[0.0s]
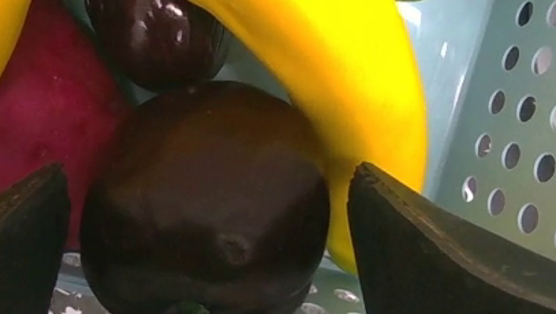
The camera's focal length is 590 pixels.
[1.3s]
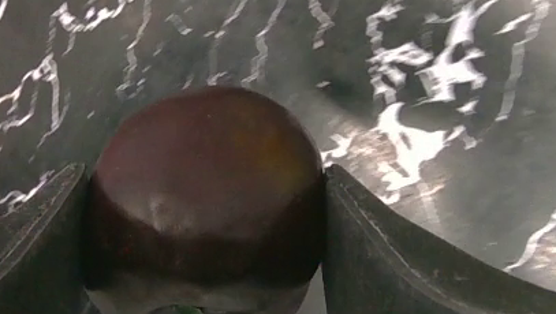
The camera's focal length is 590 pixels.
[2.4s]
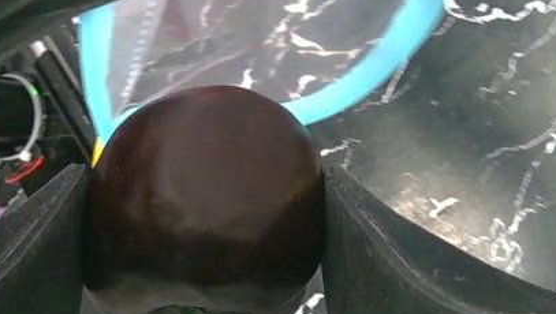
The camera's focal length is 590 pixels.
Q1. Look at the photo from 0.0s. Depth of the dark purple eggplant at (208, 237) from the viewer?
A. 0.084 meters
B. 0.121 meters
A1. B.

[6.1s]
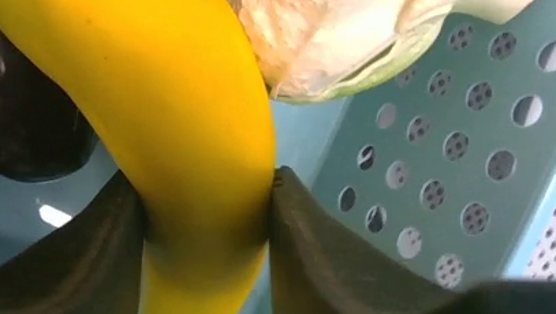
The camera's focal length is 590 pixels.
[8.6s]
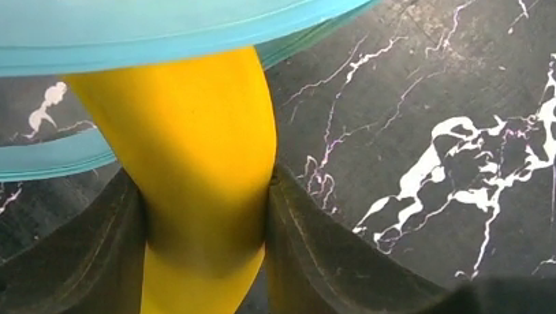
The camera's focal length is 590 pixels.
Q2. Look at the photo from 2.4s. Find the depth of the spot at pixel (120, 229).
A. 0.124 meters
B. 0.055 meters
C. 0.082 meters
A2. A.

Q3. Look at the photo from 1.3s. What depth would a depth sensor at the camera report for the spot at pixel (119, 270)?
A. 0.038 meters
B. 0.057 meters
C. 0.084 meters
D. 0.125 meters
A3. D.

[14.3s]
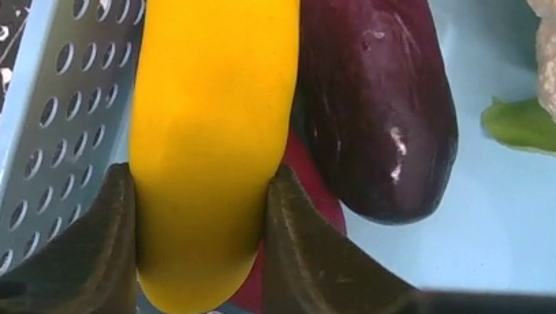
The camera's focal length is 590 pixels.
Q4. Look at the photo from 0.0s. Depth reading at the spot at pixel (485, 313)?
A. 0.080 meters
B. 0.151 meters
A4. A.

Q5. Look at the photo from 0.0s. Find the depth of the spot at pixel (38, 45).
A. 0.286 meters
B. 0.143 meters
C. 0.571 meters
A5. B.

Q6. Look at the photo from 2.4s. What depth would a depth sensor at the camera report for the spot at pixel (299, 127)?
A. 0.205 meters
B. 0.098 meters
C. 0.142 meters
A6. C.

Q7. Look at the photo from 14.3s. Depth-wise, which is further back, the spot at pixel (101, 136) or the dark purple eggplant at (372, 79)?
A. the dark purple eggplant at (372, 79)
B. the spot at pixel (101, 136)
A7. B.

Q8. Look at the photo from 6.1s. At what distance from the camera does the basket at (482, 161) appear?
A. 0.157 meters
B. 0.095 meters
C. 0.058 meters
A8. A.

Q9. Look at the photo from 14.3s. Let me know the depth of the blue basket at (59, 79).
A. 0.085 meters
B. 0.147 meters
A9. B.

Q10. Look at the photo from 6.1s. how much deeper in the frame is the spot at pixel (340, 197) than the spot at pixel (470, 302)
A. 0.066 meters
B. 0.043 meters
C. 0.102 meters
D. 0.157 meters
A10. D.

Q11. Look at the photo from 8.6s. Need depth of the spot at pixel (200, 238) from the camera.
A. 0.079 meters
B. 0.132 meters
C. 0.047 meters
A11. B.

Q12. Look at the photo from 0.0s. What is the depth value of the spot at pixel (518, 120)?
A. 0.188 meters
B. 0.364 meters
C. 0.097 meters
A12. A.

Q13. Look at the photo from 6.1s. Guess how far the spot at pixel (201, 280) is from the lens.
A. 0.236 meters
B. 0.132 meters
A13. B.

